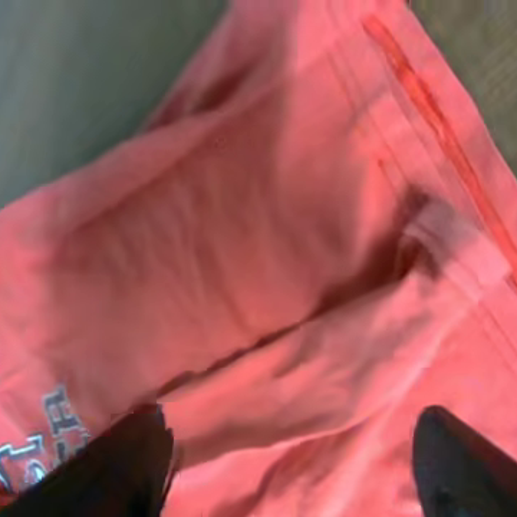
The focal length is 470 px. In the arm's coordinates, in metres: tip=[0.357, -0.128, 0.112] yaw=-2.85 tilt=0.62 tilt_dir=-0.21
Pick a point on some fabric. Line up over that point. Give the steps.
Fabric: at (286, 273)
Where the gripper would land: (424, 320)
Gap right in the image ≈ -0.079 m
Gap up in the image ≈ 0.006 m
Image right, in the arm's axes = (cos(yaw), sin(yaw)) = (cos(-2.85), sin(-2.85)) = (-0.958, -0.287)
Image up, in the arm's axes = (-sin(yaw), cos(yaw)) = (0.287, -0.958)
Move = gap right × image right + gap up × image up = -0.079 × (-0.958, -0.287) + 0.006 × (0.287, -0.958) = (0.077, 0.017) m
New position = tip + move = (0.357, -0.128) + (0.077, 0.017) = (0.434, -0.111) m
Length of the move = √(0.077² + 0.017²) = 0.079 m
Lined up before moving (within 0.02 m)? 0.079 ≥ 0.02, so no
